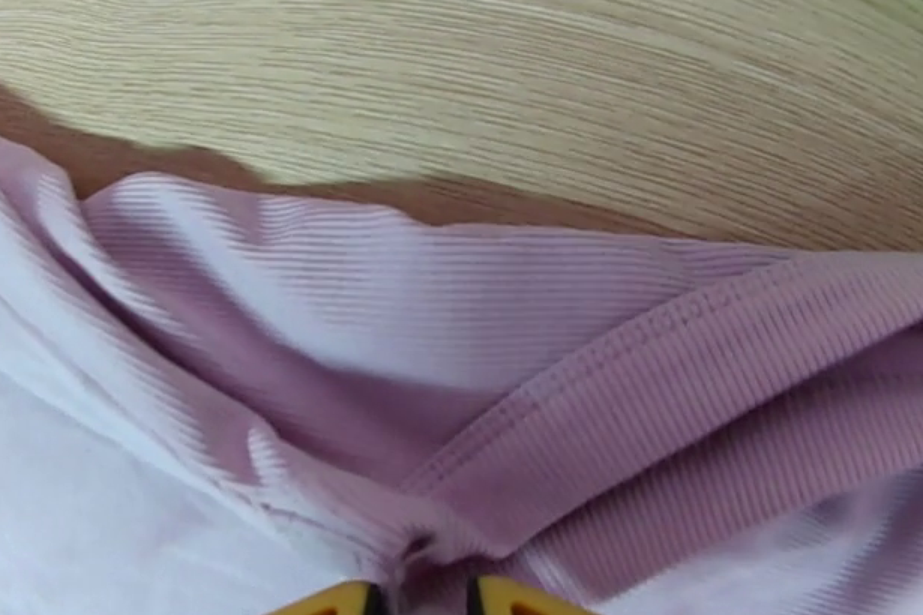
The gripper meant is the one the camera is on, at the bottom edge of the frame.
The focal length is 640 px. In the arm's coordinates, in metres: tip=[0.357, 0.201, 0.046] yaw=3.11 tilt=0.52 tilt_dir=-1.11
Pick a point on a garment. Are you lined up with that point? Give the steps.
Garment: at (129, 416)
Spot straight below the gripper: (478, 520)
Error right in the picture ≈ -0.091 m
Error up in the picture ≈ 0.016 m
Picture right, in the arm's axes = (cos(yaw), sin(yaw)) = (cos(3.11), sin(3.11)) = (-1.000, 0.032)
Picture up, in the arm's axes = (-sin(yaw), cos(yaw)) = (-0.032, -1.000)
Move = error right × picture right + error up × picture up = -0.091 × (-1.000, 0.032) + 0.016 × (-0.032, -1.000) = (0.090, -0.019) m
Target = tip + move = (0.357, 0.201) + (0.090, -0.019) = (0.447, 0.182) m
Distance to move = √(0.090² + (-0.019)²) = 0.092 m
Lined up (within 0.02 m)? 0.092 ≥ 0.02, so no
